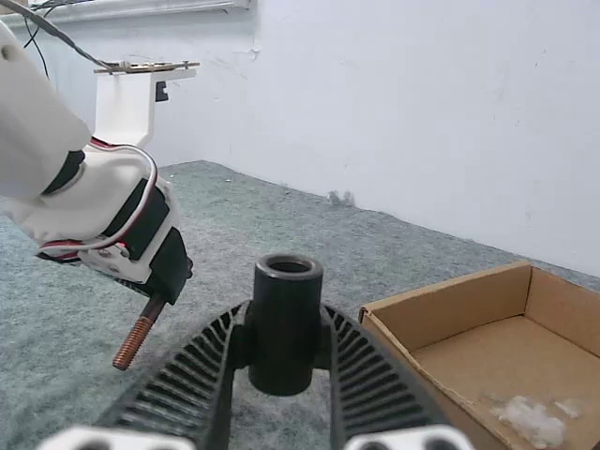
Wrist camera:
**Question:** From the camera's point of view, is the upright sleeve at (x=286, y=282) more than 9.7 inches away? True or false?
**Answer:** False

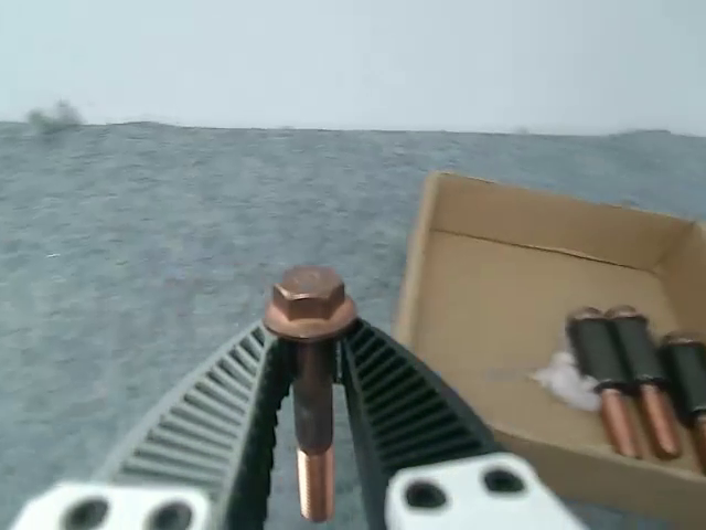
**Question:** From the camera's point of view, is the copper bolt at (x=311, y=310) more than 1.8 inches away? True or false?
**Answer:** True

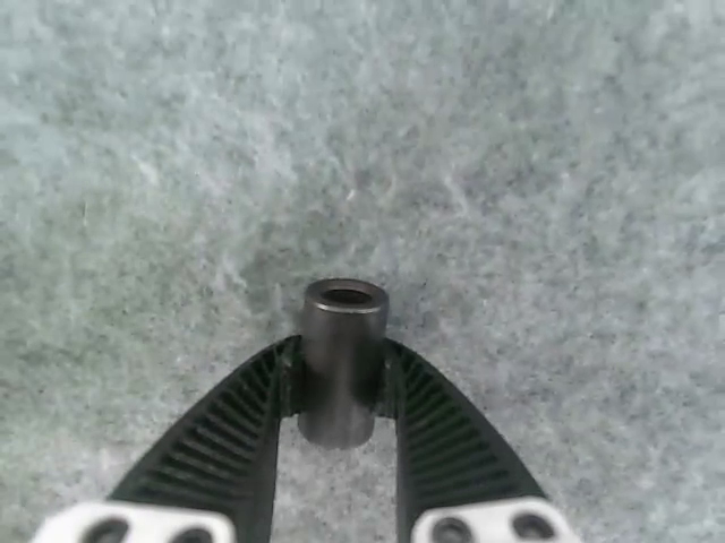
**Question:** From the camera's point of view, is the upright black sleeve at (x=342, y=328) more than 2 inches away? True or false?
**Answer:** True

